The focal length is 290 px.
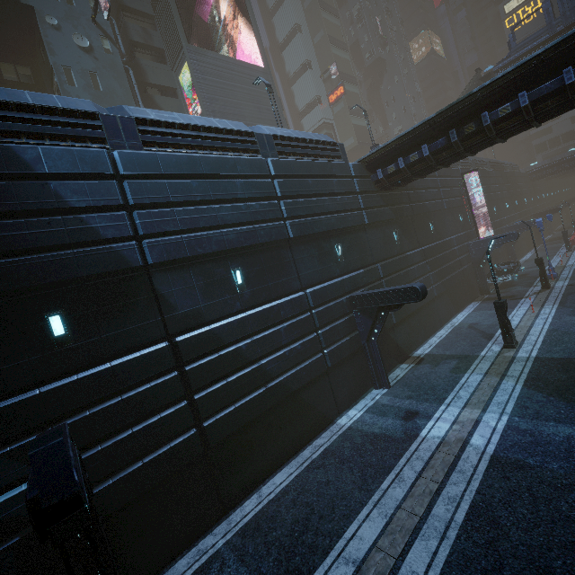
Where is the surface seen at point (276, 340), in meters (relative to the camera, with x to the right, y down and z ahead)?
(-0.44, 2.09, 11.23)

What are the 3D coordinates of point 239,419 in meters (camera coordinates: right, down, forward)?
(-1.64, 4.48, 9.79)

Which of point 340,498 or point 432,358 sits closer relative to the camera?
point 340,498

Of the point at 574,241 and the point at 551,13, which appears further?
the point at 574,241

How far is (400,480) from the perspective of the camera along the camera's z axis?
8594 millimetres

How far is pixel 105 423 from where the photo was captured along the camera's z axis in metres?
7.46

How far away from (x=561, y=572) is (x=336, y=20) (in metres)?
68.8

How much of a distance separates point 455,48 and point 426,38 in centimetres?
1005

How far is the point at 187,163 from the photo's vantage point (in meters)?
10.0

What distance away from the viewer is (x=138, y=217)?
873 cm

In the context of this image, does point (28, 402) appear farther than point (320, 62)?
No

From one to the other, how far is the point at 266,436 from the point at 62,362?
6918mm

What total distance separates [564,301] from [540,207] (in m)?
45.9

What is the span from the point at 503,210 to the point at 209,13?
71140mm

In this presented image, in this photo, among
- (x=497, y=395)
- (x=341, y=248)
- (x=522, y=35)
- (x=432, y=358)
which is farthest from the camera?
(x=522, y=35)

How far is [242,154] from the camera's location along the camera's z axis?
12.1m

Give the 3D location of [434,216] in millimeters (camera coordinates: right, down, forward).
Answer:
(11680, -5608, 22859)

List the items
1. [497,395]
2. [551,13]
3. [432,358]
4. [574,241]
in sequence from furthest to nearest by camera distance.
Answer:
[574,241] > [551,13] > [432,358] > [497,395]

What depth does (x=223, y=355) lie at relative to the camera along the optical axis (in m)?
9.77

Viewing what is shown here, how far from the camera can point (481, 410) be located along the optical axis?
10609mm

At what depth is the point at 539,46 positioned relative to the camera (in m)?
27.6

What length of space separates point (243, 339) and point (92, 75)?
2300 centimetres

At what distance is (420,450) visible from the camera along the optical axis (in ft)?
31.3
